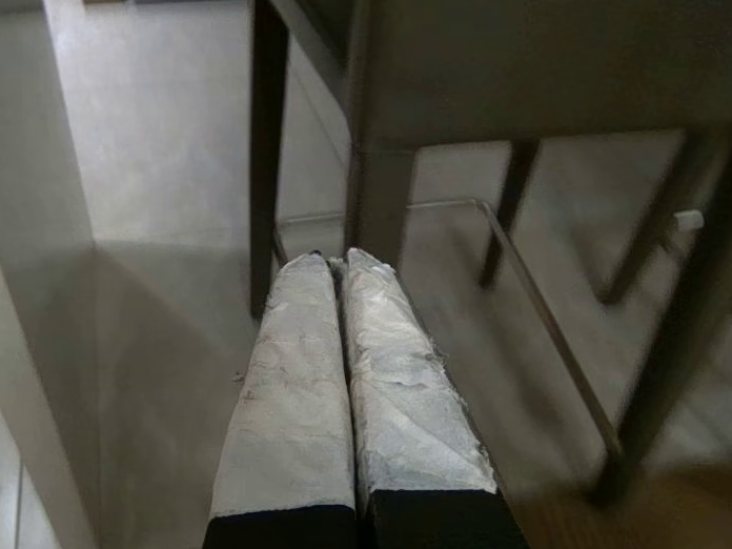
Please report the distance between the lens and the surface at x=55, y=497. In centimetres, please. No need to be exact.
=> 64
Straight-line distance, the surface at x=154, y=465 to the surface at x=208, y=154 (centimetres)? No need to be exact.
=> 77
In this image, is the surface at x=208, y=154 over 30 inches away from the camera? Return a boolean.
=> true
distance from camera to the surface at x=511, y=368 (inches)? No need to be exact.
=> 42
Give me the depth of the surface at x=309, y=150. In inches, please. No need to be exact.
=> 59
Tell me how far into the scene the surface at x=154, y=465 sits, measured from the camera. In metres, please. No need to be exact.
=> 0.86
